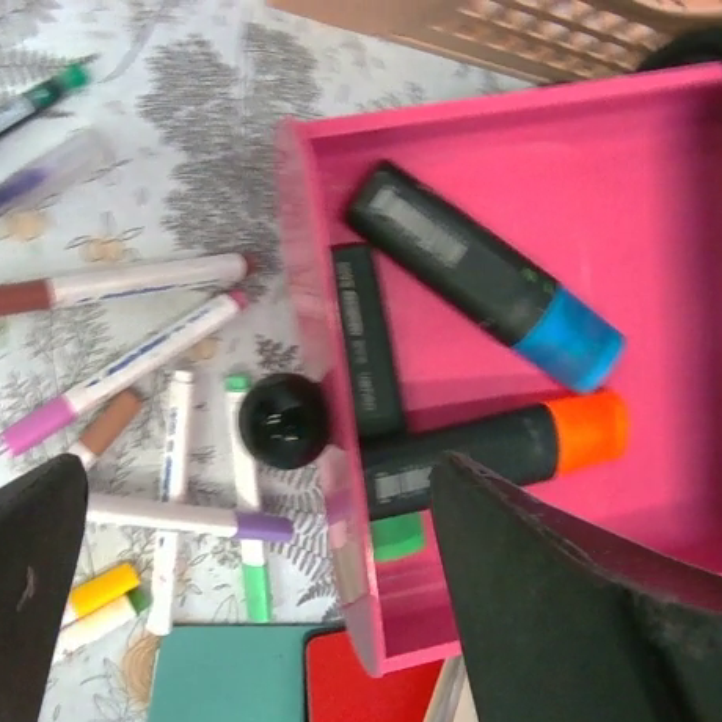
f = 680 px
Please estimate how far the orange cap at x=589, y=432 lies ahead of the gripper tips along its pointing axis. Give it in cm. 5.2cm
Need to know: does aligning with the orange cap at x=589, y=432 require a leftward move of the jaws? no
